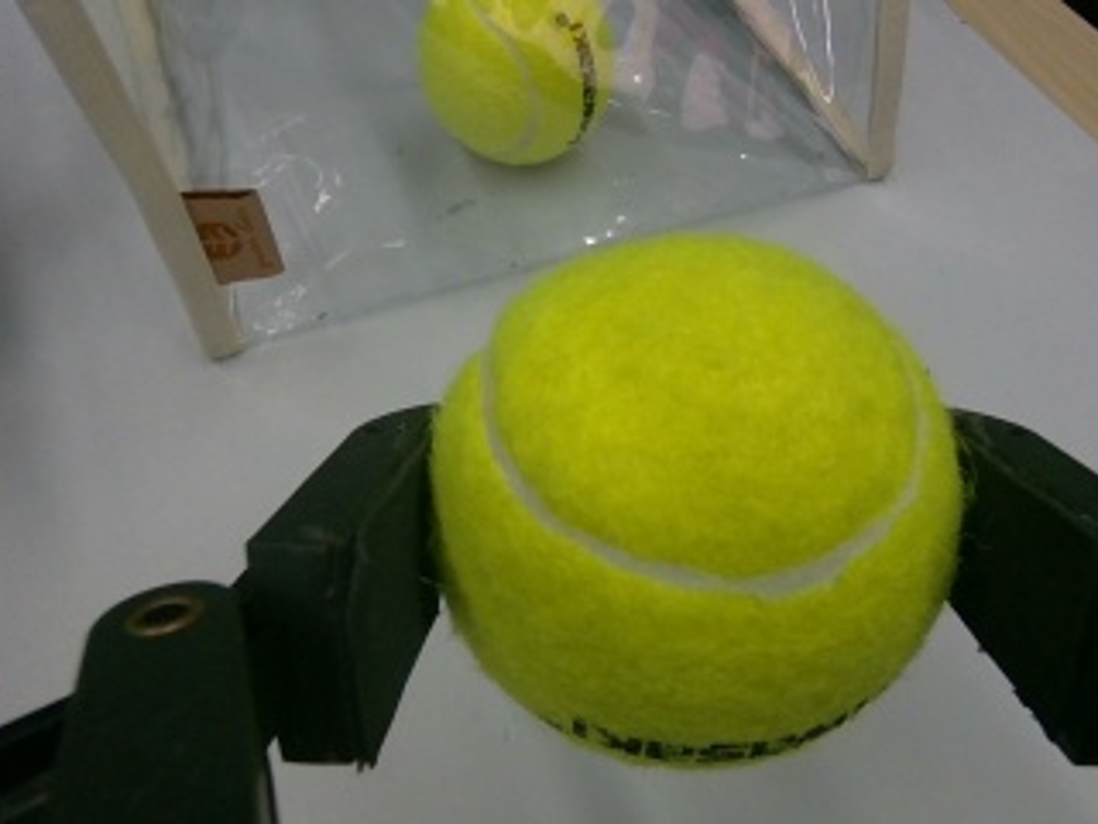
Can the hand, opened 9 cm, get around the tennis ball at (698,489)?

Yes

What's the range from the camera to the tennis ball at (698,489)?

0.055 m

